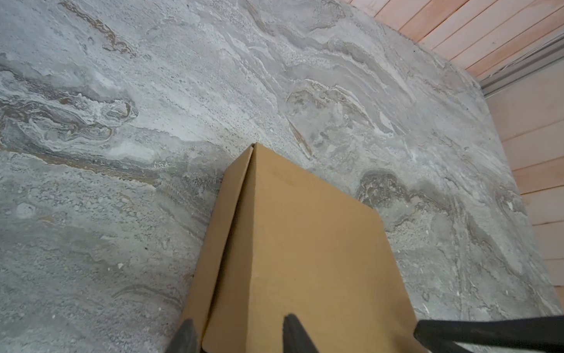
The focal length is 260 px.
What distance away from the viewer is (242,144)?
0.865ft

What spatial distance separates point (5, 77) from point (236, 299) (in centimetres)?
22.0

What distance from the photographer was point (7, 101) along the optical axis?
158 millimetres

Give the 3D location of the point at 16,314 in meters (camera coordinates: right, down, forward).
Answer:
(-0.159, 0.078, 0.131)

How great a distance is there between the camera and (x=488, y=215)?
52.0cm

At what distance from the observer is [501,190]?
0.591m

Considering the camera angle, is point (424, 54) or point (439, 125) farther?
point (424, 54)

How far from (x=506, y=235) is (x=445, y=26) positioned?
38.6 centimetres

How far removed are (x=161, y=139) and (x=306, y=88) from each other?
20.4 cm

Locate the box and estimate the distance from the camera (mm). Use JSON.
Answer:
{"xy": [309, 245], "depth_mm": 183}

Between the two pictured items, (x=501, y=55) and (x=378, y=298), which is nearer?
(x=378, y=298)

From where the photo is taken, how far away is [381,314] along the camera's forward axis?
0.189 meters

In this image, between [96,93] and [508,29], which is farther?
[508,29]

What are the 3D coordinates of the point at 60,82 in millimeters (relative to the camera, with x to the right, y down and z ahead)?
(-175, -70, 181)

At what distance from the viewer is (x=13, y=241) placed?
0.458 ft

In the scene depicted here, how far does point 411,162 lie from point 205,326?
15.36 inches

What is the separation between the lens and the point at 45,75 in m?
0.176

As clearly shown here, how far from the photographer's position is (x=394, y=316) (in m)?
0.194
